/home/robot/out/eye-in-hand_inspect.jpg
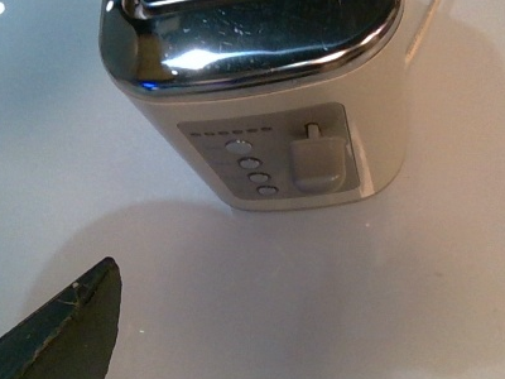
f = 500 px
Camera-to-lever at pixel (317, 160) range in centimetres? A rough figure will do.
25
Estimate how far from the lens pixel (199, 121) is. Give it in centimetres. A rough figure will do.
24
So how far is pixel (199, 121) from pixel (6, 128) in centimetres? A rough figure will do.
34
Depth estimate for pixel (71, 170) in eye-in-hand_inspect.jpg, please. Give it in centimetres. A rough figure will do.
46
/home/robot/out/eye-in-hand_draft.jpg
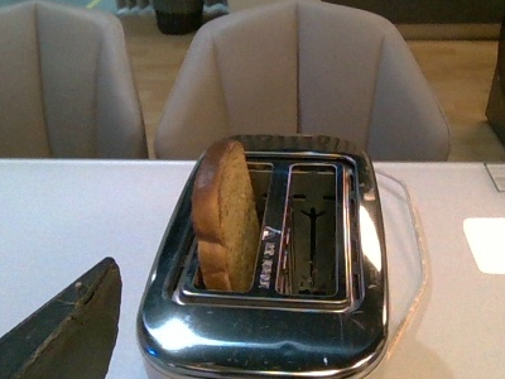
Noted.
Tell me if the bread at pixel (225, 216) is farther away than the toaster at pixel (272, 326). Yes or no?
Yes.
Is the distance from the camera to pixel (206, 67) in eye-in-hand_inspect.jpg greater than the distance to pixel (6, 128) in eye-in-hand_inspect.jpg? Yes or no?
No.
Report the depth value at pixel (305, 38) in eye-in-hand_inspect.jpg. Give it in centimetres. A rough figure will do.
21
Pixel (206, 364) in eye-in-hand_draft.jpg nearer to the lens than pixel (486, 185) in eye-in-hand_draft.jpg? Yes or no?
Yes.
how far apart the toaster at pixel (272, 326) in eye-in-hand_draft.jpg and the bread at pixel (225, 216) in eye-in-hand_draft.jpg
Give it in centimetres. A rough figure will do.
8
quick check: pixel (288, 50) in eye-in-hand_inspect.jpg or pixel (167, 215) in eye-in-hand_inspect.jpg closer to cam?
pixel (288, 50) in eye-in-hand_inspect.jpg
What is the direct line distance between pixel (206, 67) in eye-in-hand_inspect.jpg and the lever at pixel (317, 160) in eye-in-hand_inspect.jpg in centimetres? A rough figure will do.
7
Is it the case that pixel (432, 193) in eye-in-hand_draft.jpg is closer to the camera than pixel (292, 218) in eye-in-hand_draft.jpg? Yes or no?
No.
